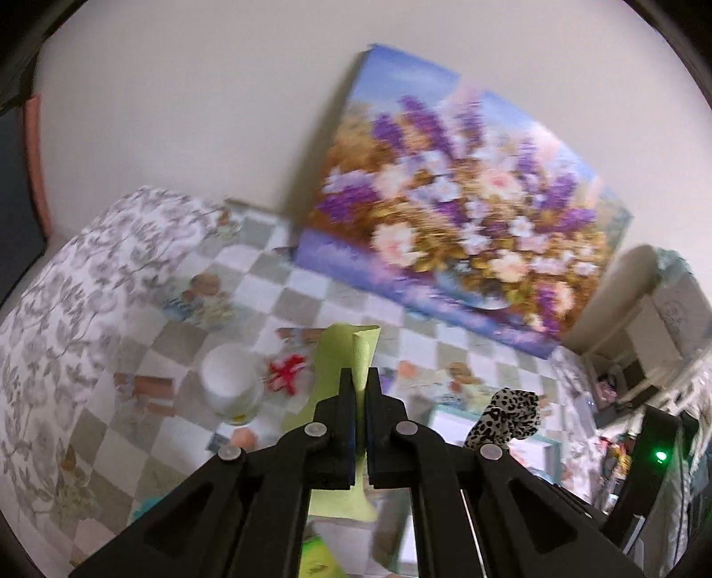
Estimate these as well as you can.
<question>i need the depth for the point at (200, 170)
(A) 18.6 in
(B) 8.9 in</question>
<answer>(A)</answer>
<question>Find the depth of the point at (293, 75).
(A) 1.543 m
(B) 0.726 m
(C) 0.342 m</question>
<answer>(C)</answer>
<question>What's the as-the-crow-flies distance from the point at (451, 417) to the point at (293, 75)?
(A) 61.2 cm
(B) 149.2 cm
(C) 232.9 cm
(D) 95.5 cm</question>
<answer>(A)</answer>
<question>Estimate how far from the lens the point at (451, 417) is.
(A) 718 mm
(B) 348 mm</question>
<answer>(B)</answer>
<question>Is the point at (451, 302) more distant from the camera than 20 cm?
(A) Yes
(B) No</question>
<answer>(A)</answer>
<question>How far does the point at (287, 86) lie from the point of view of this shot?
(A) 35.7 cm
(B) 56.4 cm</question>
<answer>(A)</answer>
